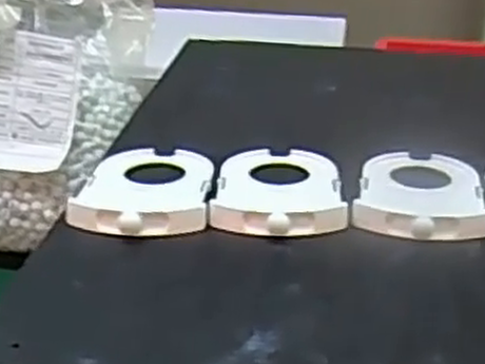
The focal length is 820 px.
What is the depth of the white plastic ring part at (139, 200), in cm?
37.6
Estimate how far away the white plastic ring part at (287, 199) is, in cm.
37.9
